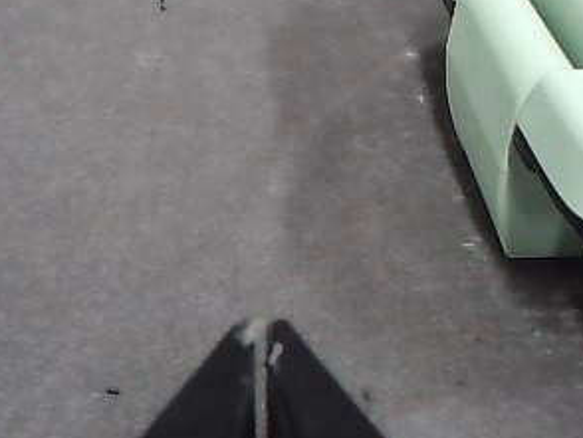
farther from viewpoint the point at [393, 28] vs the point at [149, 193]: point at [393, 28]
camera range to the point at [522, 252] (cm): 30
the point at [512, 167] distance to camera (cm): 28
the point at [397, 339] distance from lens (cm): 28
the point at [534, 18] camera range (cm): 29
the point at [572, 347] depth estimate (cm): 28
